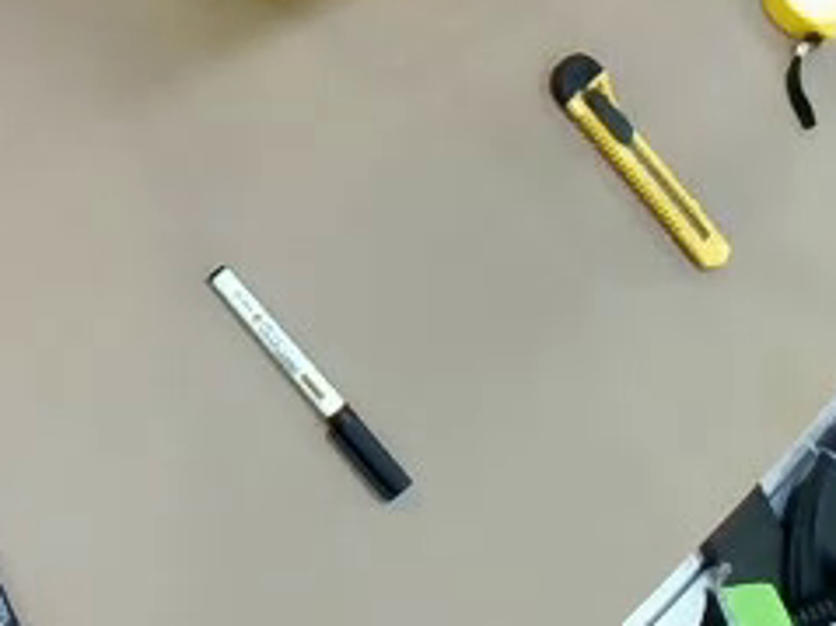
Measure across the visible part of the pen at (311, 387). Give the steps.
Physical size: about 13.5 cm
Opposite edges: (216, 270), (397, 492)
Size in pixels = sqrt((397 - 216)^2 + (492 - 270)^2) = 286 px
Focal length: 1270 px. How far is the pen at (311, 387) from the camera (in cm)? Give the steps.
Depth = focal length * physical size / size in pixels = 1270 * 13.5 / 286 = 59.9 cm
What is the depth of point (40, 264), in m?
0.578
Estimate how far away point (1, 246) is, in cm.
57.5
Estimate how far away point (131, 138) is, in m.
0.611
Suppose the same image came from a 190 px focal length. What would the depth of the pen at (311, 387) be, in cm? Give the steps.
Depth = focal length * physical size / size in pixels = 190 * 13.5 / 286 = 9.0 cm
